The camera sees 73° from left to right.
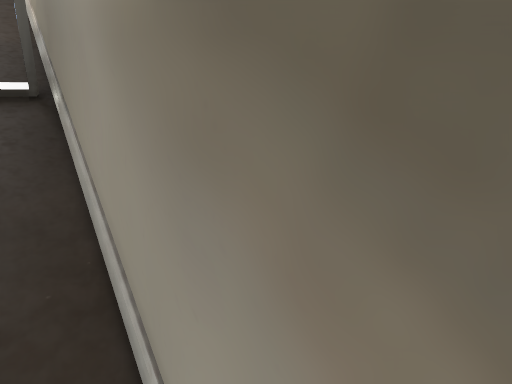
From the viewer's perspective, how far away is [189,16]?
0.259 m

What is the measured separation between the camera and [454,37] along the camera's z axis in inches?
4.24

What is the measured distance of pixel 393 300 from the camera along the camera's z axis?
0.471 feet

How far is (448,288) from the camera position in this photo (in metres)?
0.123

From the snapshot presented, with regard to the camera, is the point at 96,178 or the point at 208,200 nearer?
the point at 208,200

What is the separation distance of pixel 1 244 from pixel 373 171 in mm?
876

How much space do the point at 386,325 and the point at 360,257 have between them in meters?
0.030

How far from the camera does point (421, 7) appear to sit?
0.376 feet

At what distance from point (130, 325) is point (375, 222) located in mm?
608

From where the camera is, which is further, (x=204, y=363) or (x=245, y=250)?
(x=204, y=363)

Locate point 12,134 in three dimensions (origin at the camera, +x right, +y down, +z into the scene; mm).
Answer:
(-735, -174, 1044)

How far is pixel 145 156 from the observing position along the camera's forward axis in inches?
16.54

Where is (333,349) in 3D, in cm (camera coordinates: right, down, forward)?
(4.1, 8.3, 18.1)

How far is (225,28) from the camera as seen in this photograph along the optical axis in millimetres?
219

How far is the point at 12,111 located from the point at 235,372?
3.984 feet

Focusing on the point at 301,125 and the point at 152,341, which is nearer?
the point at 301,125

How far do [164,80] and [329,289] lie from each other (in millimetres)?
247

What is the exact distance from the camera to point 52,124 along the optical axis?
1.129 meters

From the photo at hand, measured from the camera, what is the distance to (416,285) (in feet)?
0.437

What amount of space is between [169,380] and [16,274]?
44.0 cm

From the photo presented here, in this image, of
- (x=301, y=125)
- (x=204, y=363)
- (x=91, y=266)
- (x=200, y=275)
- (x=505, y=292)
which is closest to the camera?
(x=505, y=292)

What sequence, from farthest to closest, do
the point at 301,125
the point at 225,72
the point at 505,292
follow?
the point at 225,72 → the point at 301,125 → the point at 505,292

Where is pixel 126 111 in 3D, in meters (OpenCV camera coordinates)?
(-0.173, -0.107, 0.462)
